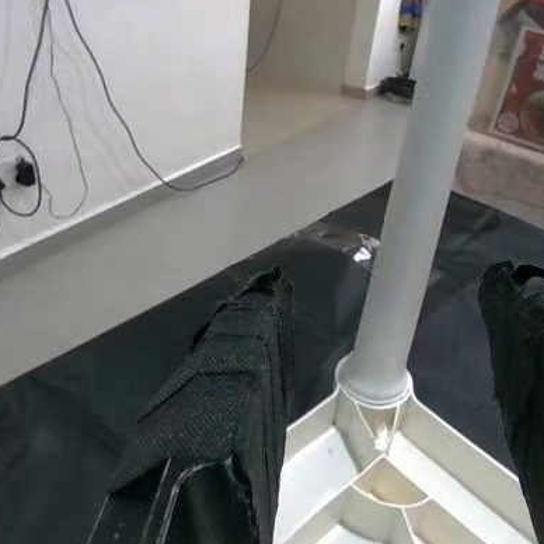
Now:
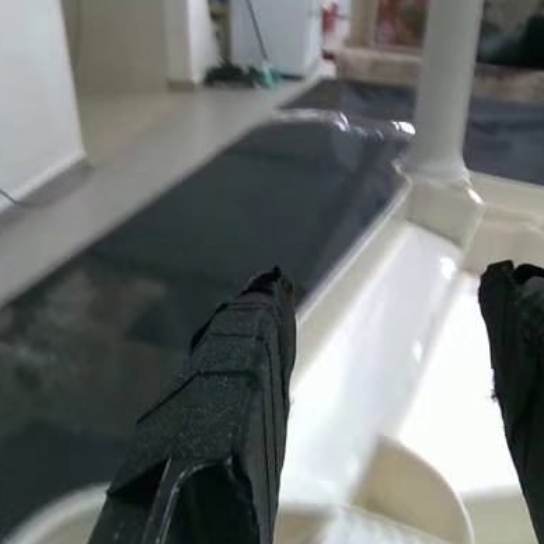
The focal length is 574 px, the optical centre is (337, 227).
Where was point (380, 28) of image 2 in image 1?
[503, 116]
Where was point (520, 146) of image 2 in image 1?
out of view
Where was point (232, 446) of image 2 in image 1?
on the gripper
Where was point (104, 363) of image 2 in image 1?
out of view
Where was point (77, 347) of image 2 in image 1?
out of view
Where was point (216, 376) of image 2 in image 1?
on the gripper
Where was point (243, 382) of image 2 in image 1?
on the gripper
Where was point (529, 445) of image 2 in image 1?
on the gripper
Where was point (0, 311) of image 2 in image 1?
out of view
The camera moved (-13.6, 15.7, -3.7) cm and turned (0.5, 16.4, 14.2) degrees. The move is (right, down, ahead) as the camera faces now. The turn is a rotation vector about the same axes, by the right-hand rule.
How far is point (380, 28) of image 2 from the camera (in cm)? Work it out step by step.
Match in image 1: (503, 116)
Lens distortion: small
With the camera's turn undone = (503, 116) rotated by (-0.5, -16.4, -14.2) degrees = (306, 109)
Parallax in y = 109 - 28 = 81 px
Pixels from centre = 109 - 227 = -118 px
Depth = (focal length * move down - pixels from centre * move ahead) / parallax = (574 * 15.7 - (-118) * (-3.7)) / 81 = (9011.8 - 436.6) / 81 = 8575.2 / 81 = 105.9 cm
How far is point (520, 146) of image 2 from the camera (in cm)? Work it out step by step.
Match in image 1: out of view, so can't triangulate
Estimated depth ≈ 60.6 cm
